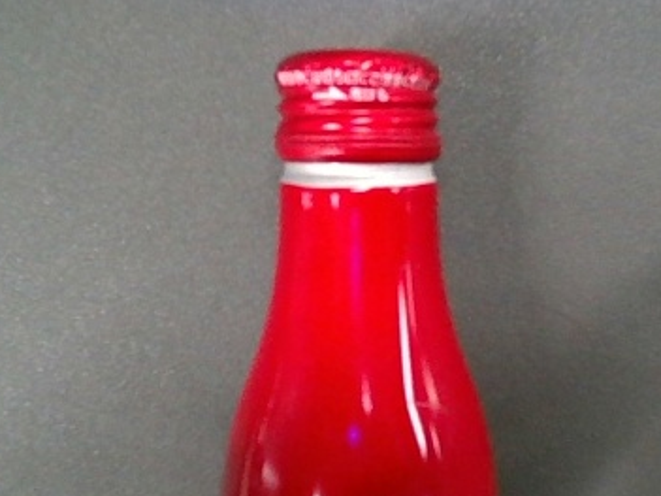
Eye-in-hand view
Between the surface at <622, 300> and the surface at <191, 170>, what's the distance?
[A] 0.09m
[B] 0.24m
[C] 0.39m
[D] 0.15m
A
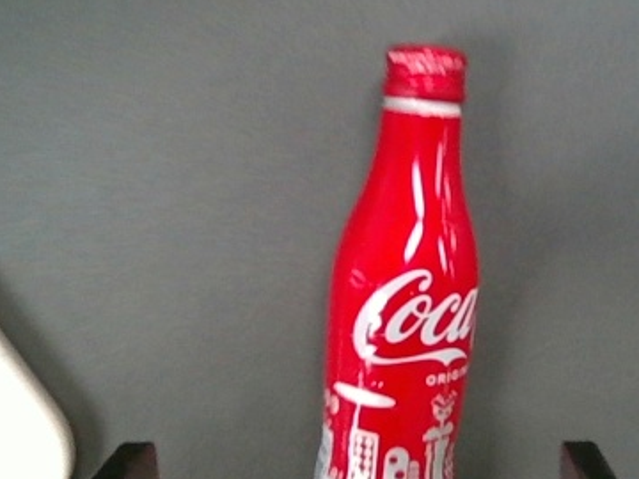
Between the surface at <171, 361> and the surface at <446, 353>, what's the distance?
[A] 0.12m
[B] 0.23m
A
